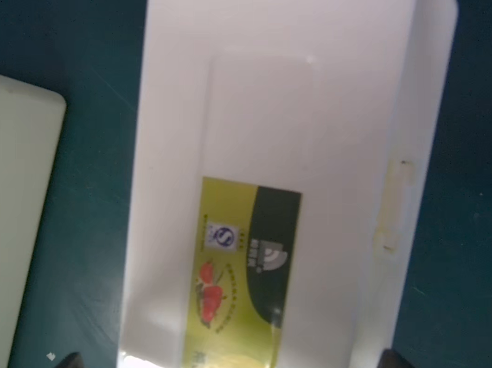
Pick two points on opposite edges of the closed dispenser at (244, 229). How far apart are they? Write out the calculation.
Actual span ≈ 8.9 cm
Edge pixels: (129, 220), (411, 244)
Apparent span = √((411 - 129)² + (244 - 220)²) = 283 px
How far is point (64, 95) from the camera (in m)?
0.206
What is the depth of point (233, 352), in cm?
9.3
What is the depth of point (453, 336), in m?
0.162
